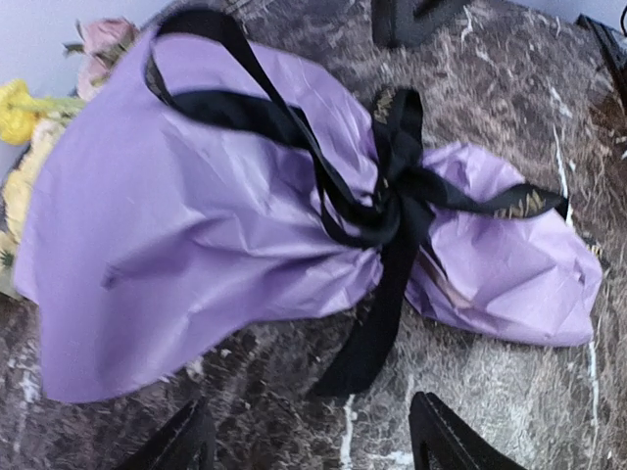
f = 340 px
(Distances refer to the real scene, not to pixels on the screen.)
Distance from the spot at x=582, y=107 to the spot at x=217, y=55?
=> approx. 366 mm
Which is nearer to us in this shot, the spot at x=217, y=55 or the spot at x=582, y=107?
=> the spot at x=217, y=55
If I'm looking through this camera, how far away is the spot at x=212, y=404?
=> approx. 179 mm
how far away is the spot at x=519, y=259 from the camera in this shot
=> approx. 148 mm
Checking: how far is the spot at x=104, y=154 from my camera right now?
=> approx. 143 mm
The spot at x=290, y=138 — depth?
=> approx. 175 mm
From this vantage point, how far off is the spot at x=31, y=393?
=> approx. 184 mm
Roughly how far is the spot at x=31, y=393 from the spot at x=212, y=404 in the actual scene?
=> approx. 163 mm
